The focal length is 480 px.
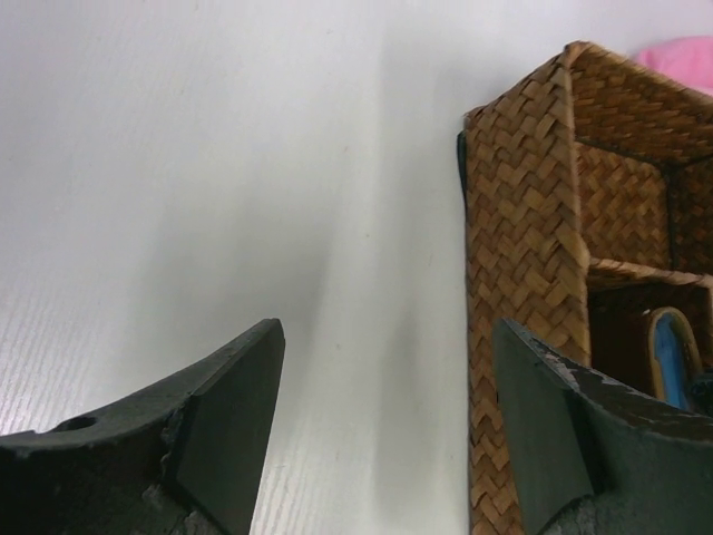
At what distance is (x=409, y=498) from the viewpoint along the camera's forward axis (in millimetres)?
228

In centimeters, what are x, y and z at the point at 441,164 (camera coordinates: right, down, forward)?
(4.9, -5.9, 27.1)

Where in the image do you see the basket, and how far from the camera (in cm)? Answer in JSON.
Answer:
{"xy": [526, 223], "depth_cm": 21.8}

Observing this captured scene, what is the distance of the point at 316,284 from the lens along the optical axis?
227 millimetres

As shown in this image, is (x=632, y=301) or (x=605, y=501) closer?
(x=605, y=501)

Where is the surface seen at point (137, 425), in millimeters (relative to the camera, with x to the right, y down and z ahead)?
(-32, 23, 74)

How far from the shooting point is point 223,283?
0.688 ft

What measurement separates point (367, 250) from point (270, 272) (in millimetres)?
51

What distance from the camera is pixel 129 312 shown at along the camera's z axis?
0.633ft

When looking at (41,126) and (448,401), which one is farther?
(448,401)

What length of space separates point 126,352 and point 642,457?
0.596ft

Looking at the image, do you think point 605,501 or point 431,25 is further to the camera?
point 431,25

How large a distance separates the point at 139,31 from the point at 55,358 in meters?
0.138

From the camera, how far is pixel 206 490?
0.089 meters

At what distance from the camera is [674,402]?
0.180m

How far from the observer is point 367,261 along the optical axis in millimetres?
240

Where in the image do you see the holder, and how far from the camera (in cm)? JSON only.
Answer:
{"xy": [674, 351], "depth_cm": 18.5}

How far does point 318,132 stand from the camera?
0.241 meters

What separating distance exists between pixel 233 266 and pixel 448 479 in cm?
14.9
